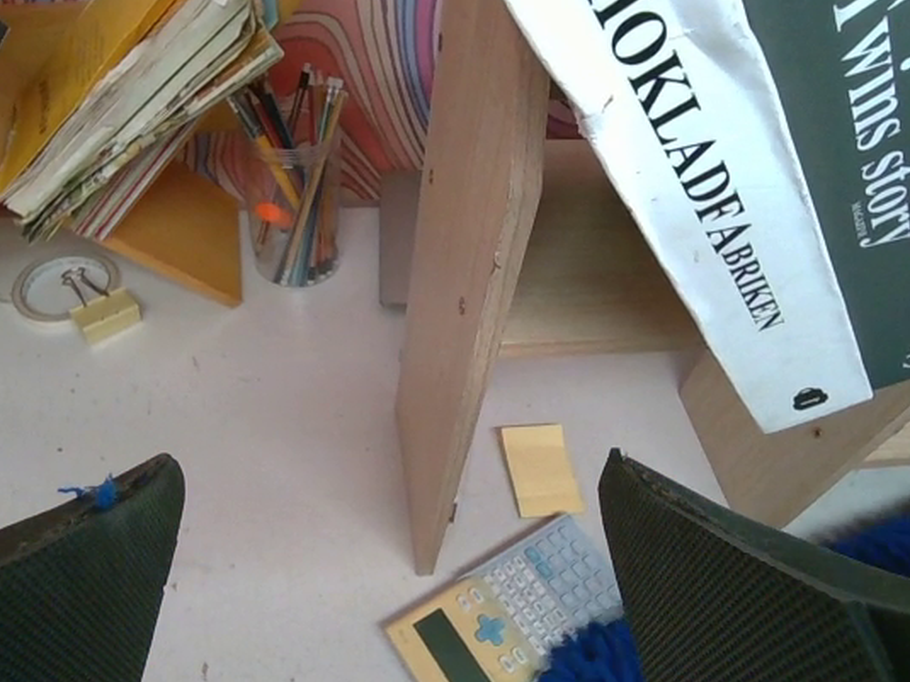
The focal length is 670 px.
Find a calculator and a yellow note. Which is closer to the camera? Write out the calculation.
Calculator: at (475, 643), depth ~ 43.1 cm
Yellow note: at (540, 466), depth ~ 52.8 cm
Depths: 43.1 < 52.8
Closer: calculator
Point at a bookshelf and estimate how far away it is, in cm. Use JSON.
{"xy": [512, 223], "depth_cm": 22.7}
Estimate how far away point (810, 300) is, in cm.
19.5
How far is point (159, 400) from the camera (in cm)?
55.0
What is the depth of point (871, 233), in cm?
19.4
